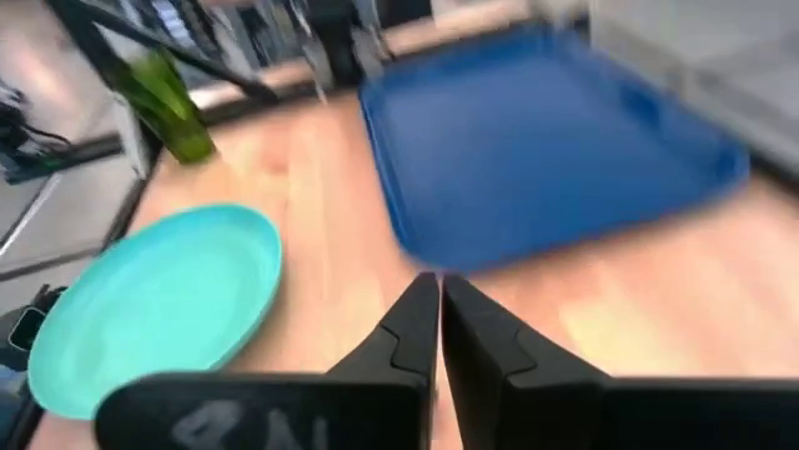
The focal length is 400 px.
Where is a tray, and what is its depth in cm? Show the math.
Position in the image: (539, 154)
Edges: (381, 183), (670, 99)
Span in the image = √((670 - 381)² + (183 - 99)²) = 301 px
Real span ≈ 36.0 cm
Distance = focal length · real span / span in the image = 400 · 36.0 / 301 = 47.8 cm
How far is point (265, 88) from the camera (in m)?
0.724
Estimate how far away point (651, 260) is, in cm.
34.1
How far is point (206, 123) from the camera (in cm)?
73.3
